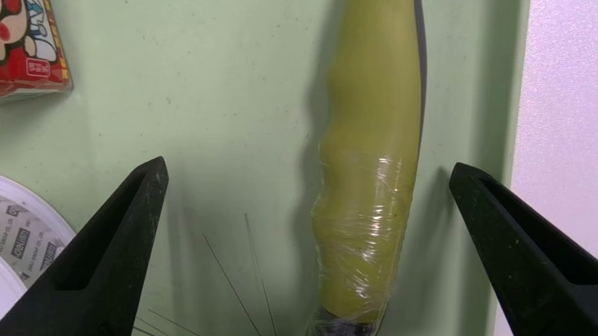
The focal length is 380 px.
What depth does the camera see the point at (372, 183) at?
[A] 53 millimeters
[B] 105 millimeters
B
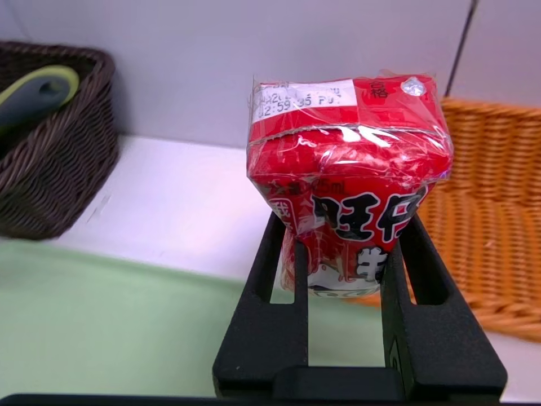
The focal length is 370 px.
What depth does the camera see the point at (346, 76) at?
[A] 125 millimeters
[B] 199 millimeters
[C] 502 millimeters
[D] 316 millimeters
D
